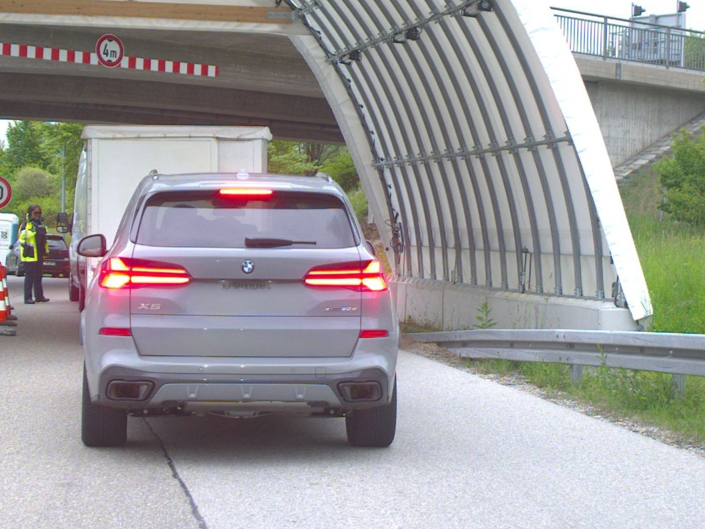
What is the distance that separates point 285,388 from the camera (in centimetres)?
1098

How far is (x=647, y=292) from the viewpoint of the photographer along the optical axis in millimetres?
19957

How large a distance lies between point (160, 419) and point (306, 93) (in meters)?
35.3

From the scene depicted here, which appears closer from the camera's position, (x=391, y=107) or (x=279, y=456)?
(x=279, y=456)

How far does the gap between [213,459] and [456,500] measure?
7.34 ft

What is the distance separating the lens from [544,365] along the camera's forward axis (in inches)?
730

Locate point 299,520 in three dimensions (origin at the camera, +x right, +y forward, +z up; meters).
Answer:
(-0.26, 9.39, -1.26)

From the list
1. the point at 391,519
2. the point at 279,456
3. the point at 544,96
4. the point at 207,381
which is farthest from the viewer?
the point at 544,96

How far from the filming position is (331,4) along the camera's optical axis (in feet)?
91.5

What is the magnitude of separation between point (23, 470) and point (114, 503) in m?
1.31

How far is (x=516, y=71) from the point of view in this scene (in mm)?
22202

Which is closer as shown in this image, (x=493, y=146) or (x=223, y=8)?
(x=493, y=146)

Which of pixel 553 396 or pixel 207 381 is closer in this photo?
pixel 207 381

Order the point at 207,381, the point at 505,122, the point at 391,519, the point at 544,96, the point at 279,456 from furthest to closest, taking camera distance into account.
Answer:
the point at 505,122
the point at 544,96
the point at 279,456
the point at 207,381
the point at 391,519

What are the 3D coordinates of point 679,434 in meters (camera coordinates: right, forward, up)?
(2.35, 13.64, -1.21)

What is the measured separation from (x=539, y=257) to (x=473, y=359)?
11.8ft

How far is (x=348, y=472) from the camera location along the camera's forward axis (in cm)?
1115

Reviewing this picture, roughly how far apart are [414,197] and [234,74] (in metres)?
15.6

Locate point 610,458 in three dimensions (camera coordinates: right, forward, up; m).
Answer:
(1.62, 11.91, -1.21)

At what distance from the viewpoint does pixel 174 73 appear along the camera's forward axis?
141 ft

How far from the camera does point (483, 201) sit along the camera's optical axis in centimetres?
2548

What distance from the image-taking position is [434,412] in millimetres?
14565

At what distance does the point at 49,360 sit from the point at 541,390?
5.12 m
